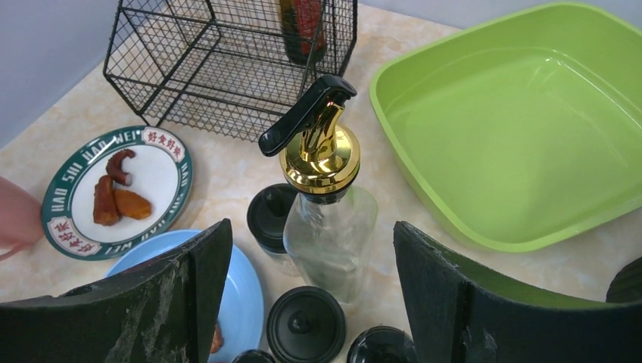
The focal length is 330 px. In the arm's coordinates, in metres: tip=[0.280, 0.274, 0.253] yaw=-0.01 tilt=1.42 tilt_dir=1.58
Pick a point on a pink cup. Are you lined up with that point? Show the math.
Pink cup: at (20, 224)
Going straight down, the gripper lands at: (328, 295)
Gap right in the picture ≈ -0.373 m
Gap up in the picture ≈ 0.100 m
Picture right, in the arm's axes = (cos(yaw), sin(yaw)) = (cos(-0.01), sin(-0.01)) = (1.000, -0.010)
Picture up, in the arm's axes = (-sin(yaw), cos(yaw)) = (0.010, 1.000)
Move = gap right · picture right + gap up · picture up = -0.373 · (1.000, -0.010) + 0.100 · (0.010, 1.000) = (-0.372, 0.104) m
Goal = tip + move = (0.280, 0.274) + (-0.372, 0.104) = (-0.092, 0.378) m
Distance to move = √((-0.372)² + 0.104²) = 0.386 m
Lined up (within 0.02 m)? 0.386 ≥ 0.02, so no
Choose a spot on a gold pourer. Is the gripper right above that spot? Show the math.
Gold pourer: at (315, 145)
Going straight down, the gripper lands at: (328, 295)
Gap right in the picture ≈ 0.004 m
Gap up in the picture ≈ 0.020 m
Picture right, in the arm's axes = (cos(yaw), sin(yaw)) = (cos(-0.01), sin(-0.01)) = (1.000, -0.010)
Picture up, in the arm's axes = (-sin(yaw), cos(yaw)) = (0.010, 1.000)
Move = gap right · picture right + gap up · picture up = 0.004 · (1.000, -0.010) + 0.020 · (0.010, 1.000) = (0.004, 0.020) m
Goal = tip + move = (0.280, 0.274) + (0.004, 0.020) = (0.284, 0.294) m
Distance to move = √(0.004² + 0.020²) = 0.02040 m
Lined up (within 0.02 m)? 0.02040 ≥ 0.02, so no
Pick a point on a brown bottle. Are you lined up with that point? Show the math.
Brown bottle: at (301, 18)
Going straight down, the gripper lands at: (328, 295)
Gap right in the picture ≈ -0.030 m
Gap up in the picture ≈ 0.335 m
Picture right, in the arm's axes = (cos(yaw), sin(yaw)) = (cos(-0.01), sin(-0.01)) = (1.000, -0.010)
Picture up, in the arm's axes = (-sin(yaw), cos(yaw)) = (0.010, 1.000)
Move = gap right · picture right + gap up · picture up = -0.030 · (1.000, -0.010) + 0.335 · (0.010, 1.000) = (-0.027, 0.335) m
Goal = tip + move = (0.280, 0.274) + (-0.027, 0.335) = (0.253, 0.609) m
Distance to move = √((-0.027)² + 0.335²) = 0.336 m
Lined up (within 0.02 m)? 0.336 ≥ 0.02, so no
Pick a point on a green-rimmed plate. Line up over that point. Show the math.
Green-rimmed plate: at (88, 241)
Going straight down, the gripper lands at: (328, 295)
Gap right in the picture ≈ -0.307 m
Gap up in the picture ≈ 0.091 m
Picture right, in the arm's axes = (cos(yaw), sin(yaw)) = (cos(-0.01), sin(-0.01)) = (1.000, -0.010)
Picture up, in the arm's axes = (-sin(yaw), cos(yaw)) = (0.010, 1.000)
Move = gap right · picture right + gap up · picture up = -0.307 · (1.000, -0.010) + 0.091 · (0.010, 1.000) = (-0.306, 0.094) m
Goal = tip + move = (0.280, 0.274) + (-0.306, 0.094) = (-0.026, 0.368) m
Distance to move = √((-0.306)² + 0.094²) = 0.320 m
Already lined up (within 0.02 m)? 0.320 ≥ 0.02, so no
